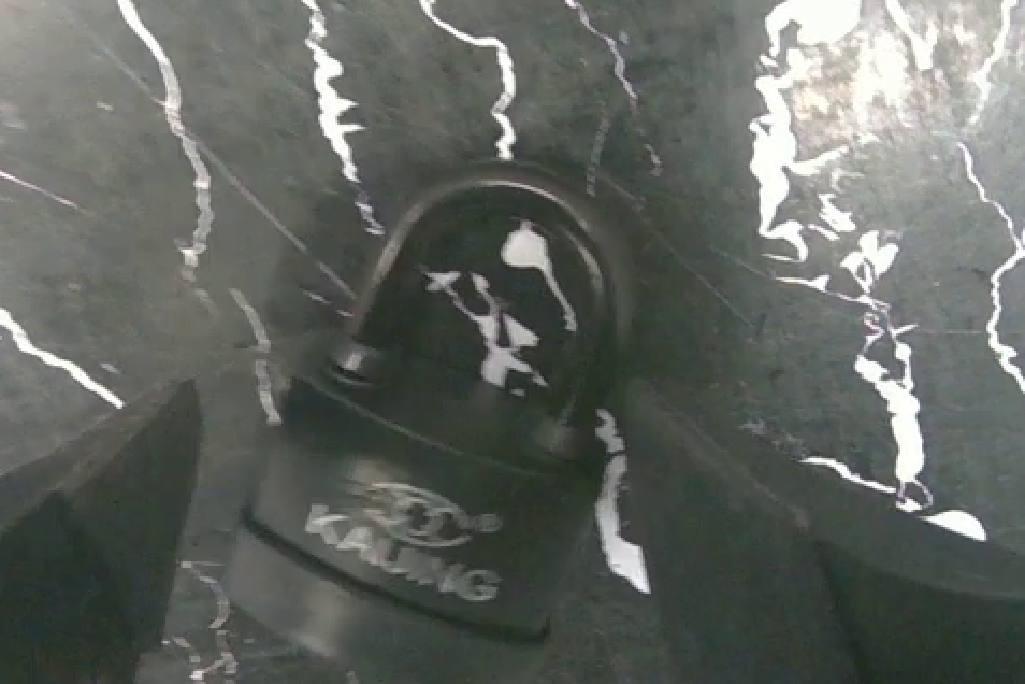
how long is the thing, the padlock Answer: 3.4in
would the padlock be more than 3in across Answer: No
